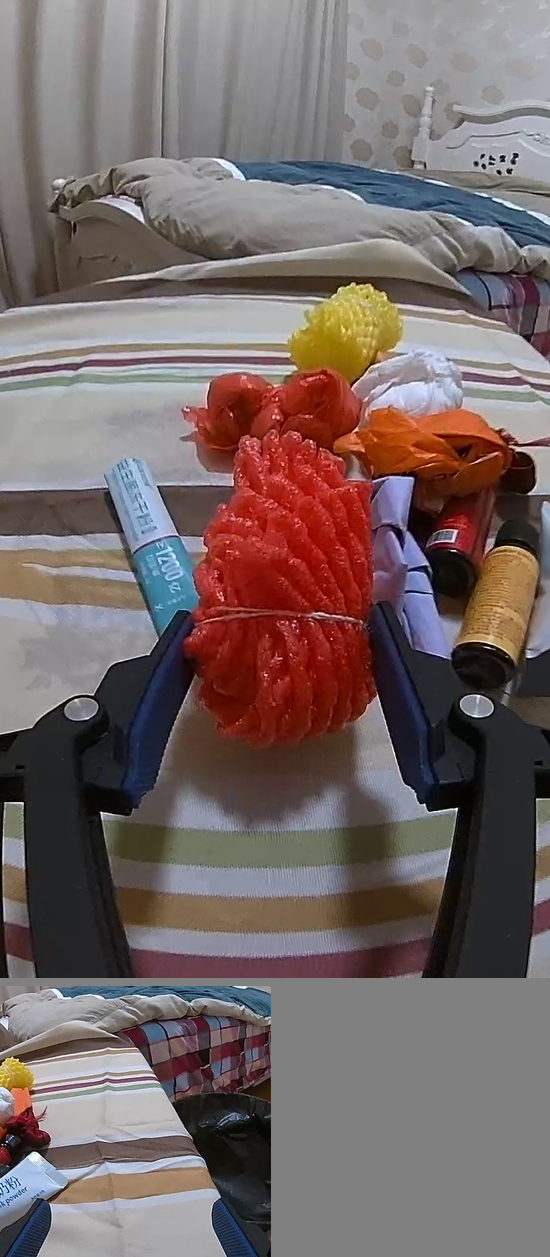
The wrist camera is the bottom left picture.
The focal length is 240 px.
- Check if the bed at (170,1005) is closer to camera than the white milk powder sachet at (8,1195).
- no
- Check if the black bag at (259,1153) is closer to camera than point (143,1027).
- yes
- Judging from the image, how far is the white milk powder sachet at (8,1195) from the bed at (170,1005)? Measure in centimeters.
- Around 63.0 centimeters, point to point.
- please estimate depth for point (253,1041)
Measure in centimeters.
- About 95.2 centimeters from the camera.
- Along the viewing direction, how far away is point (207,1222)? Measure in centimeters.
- Point (207,1222) sits about 14.8 centimeters away.
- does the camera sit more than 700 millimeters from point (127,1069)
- no
